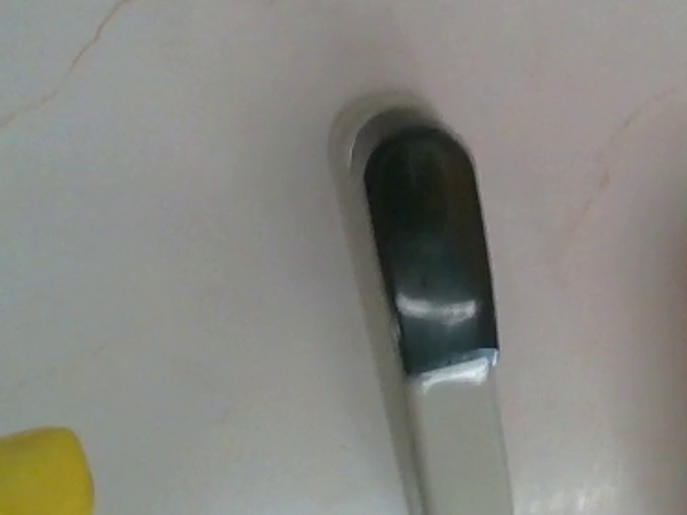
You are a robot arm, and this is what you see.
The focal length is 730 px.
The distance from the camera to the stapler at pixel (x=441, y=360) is 186 millimeters.
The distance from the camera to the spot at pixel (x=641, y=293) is 243 millimeters.
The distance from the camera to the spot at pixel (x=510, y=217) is 234 millimeters.
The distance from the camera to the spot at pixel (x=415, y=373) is 188 millimeters.
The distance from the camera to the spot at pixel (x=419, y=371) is 188 millimeters.
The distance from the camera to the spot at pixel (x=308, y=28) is 218 millimeters.
